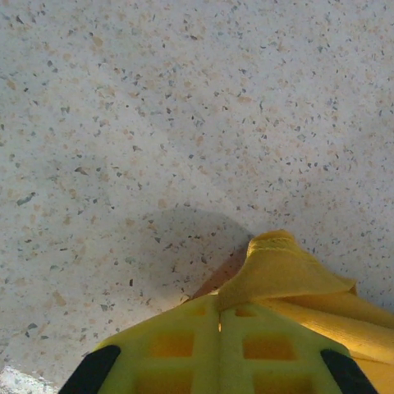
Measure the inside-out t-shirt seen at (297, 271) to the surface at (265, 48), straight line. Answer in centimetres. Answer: Just about 11.9 centimetres.
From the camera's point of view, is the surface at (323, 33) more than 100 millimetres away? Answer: Yes
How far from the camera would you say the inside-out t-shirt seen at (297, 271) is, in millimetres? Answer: Its depth is about 163 millimetres.
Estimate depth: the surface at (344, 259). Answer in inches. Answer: Maybe 7.7 inches.
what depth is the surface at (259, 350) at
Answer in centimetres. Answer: The camera is 7.1 centimetres from the surface at (259, 350).
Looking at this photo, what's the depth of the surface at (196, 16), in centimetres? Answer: It's roughly 15.4 centimetres from the lens.
